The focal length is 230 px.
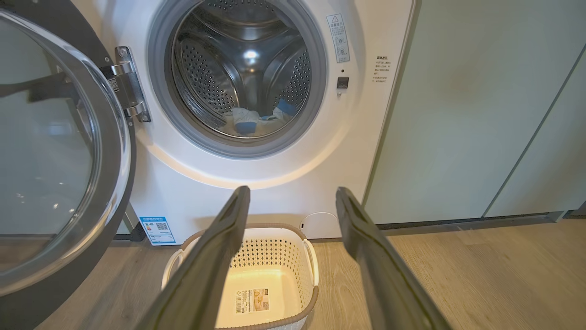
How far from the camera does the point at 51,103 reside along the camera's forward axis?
264mm

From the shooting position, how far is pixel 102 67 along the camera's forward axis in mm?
328

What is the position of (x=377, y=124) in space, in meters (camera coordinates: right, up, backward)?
(0.184, 0.073, -0.480)

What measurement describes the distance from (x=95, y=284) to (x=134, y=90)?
56.3cm

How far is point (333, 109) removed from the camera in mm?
472

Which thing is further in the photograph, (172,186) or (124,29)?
(172,186)

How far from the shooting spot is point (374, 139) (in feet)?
1.640

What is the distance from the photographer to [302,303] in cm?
50.6

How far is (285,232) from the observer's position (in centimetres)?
56.4

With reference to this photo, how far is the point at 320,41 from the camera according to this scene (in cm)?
39.8

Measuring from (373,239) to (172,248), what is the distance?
76.2cm

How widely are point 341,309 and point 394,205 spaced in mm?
304

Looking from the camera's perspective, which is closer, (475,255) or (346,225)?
(346,225)

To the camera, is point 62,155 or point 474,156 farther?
point 474,156

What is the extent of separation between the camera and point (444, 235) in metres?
0.747

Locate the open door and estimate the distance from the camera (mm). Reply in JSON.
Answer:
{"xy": [55, 151], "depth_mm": 282}

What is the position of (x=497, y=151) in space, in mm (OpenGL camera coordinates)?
(530, 20, -559)

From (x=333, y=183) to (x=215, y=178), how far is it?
28.7 cm
